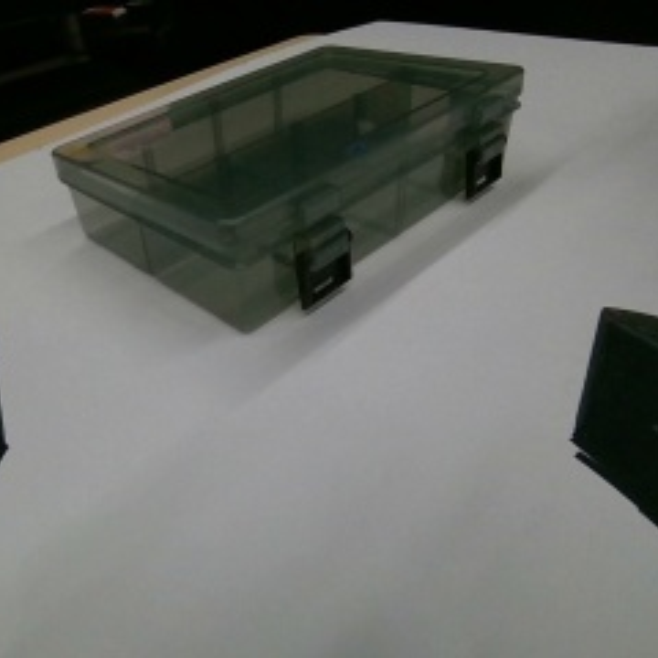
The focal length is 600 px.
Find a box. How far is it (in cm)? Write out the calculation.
Location: (223, 171)
Edges: (115, 253), (517, 100)
Apparent size = √((517 − 115)² + (253 − 100)²) = 430 px
Real size ≈ 21.1 cm
Distance from the camera = focal length × real size ÷ apparent size = 600 × 21.1 ÷ 430 = 29.4 cm
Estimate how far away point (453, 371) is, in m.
0.206
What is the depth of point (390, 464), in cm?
17.8
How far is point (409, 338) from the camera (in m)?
0.222
